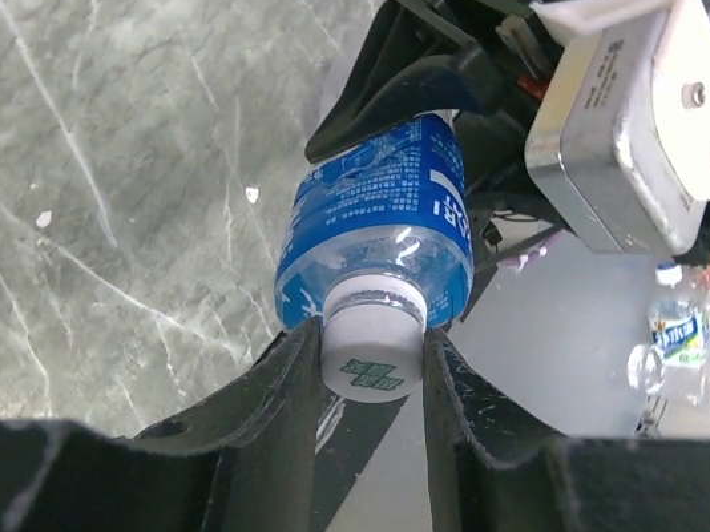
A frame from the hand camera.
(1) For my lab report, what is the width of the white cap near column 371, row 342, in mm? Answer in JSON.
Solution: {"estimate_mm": 26}
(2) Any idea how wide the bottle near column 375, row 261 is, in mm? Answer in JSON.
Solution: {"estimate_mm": 61}
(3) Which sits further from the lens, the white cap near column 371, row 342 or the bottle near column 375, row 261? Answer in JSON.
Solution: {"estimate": "bottle"}
